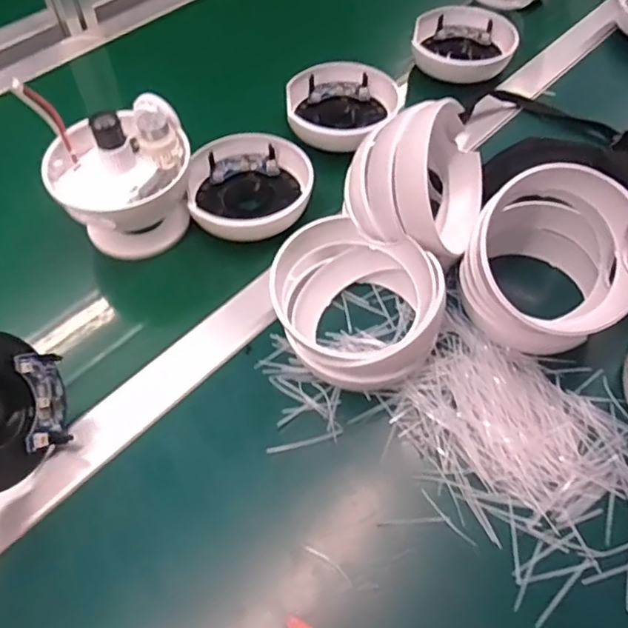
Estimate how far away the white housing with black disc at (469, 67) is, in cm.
65.3
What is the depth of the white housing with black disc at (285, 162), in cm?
52.7
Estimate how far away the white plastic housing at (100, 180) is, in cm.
49.6
